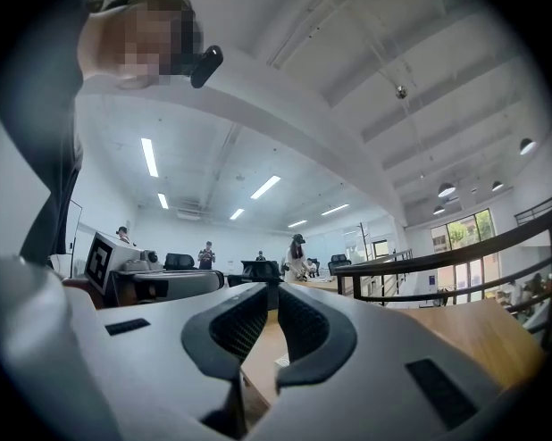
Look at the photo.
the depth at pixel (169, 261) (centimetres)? 129.2 cm
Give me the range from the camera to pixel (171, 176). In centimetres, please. 340.5 cm
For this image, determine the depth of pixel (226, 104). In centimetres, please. 79.6 cm
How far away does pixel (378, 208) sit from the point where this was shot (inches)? 200.0 in
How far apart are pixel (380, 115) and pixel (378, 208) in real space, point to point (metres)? 4.104 m
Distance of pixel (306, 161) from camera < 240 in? Yes
